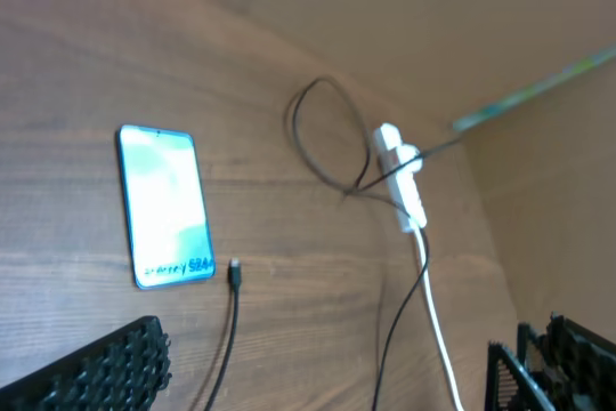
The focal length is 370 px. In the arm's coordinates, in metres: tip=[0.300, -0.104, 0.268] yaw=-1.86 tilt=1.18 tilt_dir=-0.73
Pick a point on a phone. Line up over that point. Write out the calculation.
Phone: pixel (169, 238)
Where the gripper would land: (60, 388)
Offset right in the image ≈ 0.043 m
Offset up in the image ≈ 0.131 m
Image right, in the arm's axes = (cos(yaw), sin(yaw)) = (cos(-1.86), sin(-1.86)) = (-0.285, -0.958)
Image up, in the arm's axes = (-sin(yaw), cos(yaw)) = (0.958, -0.285)
Move = offset right × image right + offset up × image up = 0.043 × (-0.285, -0.958) + 0.131 × (0.958, -0.285) = (0.113, -0.079) m
Goal = tip + move = (0.300, -0.104) + (0.113, -0.079) = (0.413, -0.183) m
Distance to move = √(0.113² + (-0.079)²) = 0.138 m
Already lined up (within 0.02 m)? 0.138 ≥ 0.02, so no
